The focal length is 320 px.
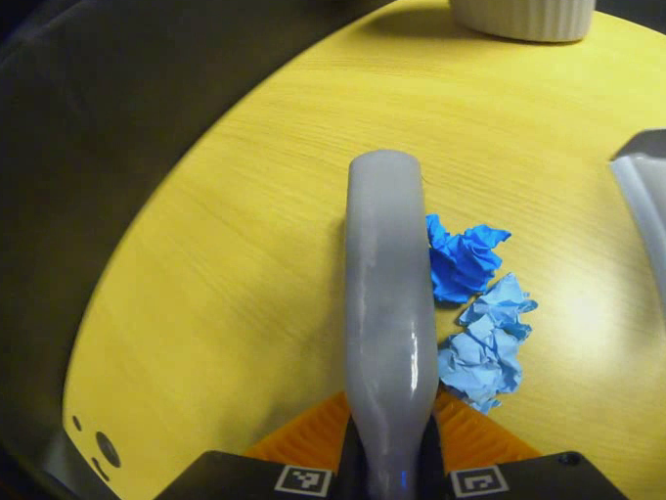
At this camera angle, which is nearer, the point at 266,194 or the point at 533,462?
the point at 533,462

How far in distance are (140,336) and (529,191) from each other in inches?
11.88

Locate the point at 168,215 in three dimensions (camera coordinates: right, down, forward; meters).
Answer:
(-0.151, -0.034, 0.255)

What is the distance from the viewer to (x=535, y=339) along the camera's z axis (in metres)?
0.126

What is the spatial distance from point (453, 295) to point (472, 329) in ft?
0.068

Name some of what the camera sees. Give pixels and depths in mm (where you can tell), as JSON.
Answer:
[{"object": "small broom", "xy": [386, 282], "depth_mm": 122}, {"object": "lighter blue wad", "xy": [488, 347], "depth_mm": 126}, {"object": "yellow wooden desktop", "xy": [237, 262], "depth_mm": 205}, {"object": "darker blue wad", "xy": [460, 258]}]

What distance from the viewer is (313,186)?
20.9cm

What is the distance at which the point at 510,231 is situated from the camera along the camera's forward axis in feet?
0.499

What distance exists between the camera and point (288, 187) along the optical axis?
0.216 metres

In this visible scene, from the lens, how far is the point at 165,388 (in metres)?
0.181

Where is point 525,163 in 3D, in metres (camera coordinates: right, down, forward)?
(0.119, -0.063, 0.163)

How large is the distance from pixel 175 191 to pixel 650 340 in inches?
15.04

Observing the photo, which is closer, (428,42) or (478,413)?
(478,413)

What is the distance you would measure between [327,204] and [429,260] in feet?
0.300

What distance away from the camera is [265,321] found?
18.0 centimetres

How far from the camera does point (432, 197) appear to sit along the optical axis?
17.7 centimetres

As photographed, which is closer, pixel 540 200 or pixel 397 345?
pixel 397 345

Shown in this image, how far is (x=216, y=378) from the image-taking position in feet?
0.575
